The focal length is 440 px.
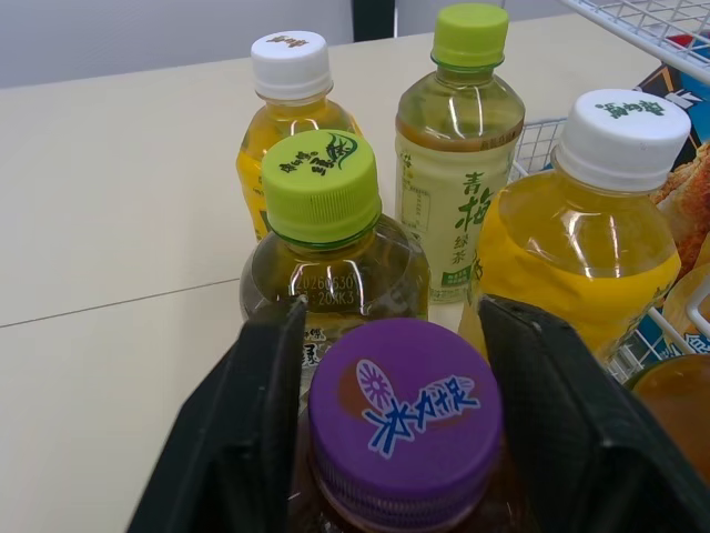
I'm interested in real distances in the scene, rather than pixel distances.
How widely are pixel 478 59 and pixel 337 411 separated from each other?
16.0 cm

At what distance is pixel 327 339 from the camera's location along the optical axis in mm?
126

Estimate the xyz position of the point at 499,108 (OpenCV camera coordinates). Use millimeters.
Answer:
(62, -69, 189)

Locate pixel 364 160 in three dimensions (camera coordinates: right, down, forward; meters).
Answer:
(0.002, -0.026, 0.108)

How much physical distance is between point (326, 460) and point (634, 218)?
11.0cm

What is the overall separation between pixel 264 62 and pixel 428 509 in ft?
0.507

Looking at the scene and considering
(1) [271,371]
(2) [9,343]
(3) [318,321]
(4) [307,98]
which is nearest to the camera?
(1) [271,371]

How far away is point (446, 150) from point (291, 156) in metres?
0.102

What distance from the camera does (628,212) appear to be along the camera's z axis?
0.403 ft

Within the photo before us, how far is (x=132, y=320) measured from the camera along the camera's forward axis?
27.5 cm

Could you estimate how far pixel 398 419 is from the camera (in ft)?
0.227

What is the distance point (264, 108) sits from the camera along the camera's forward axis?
18.2cm

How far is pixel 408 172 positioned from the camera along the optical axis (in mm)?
212

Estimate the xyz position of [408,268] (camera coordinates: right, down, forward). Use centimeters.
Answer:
(1.5, 0.0, 13.0)

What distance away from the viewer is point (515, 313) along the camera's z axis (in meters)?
0.083

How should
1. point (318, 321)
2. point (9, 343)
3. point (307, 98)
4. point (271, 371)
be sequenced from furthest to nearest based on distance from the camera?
point (9, 343) > point (307, 98) > point (318, 321) > point (271, 371)

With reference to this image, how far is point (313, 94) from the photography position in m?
0.168

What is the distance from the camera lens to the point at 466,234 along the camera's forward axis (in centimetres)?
22.4

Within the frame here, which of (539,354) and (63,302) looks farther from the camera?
(63,302)

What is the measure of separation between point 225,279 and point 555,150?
0.743ft

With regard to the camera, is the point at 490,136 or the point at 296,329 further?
the point at 490,136

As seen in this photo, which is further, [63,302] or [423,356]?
[63,302]

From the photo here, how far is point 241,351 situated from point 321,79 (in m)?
0.129
